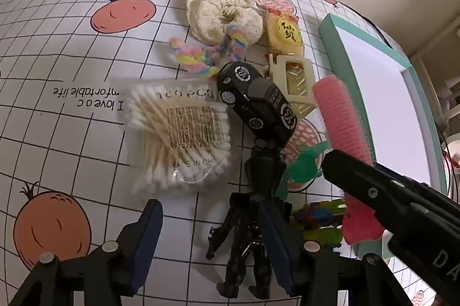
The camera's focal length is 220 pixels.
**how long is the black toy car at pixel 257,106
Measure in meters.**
Maybe 0.067 meters.

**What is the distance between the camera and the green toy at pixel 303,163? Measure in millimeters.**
Approximately 146 millimeters.

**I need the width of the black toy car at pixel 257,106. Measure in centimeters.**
I'd estimate 3.3 centimeters.

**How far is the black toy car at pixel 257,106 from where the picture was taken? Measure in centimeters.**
Depth: 13.7 centimeters.

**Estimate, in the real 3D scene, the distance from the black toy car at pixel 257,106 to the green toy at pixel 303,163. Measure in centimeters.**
Straight line: 5.3 centimeters.

